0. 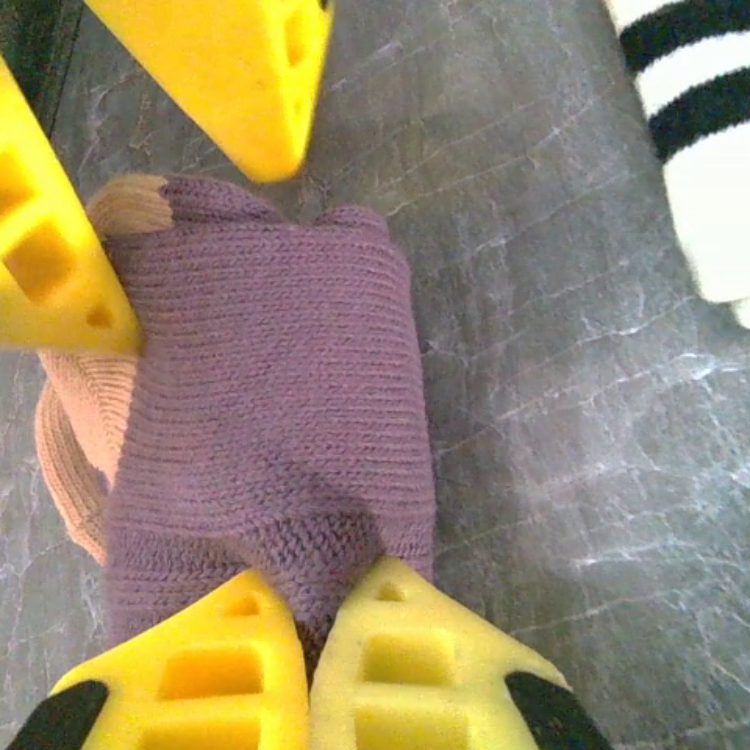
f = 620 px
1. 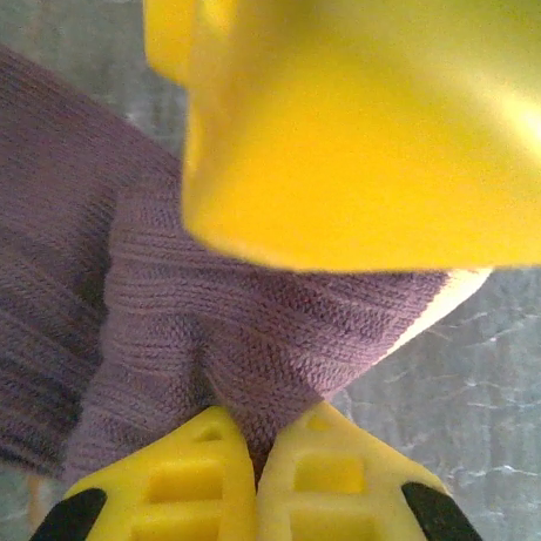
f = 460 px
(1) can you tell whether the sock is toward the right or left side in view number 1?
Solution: Left.
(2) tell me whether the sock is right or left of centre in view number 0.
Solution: Right.
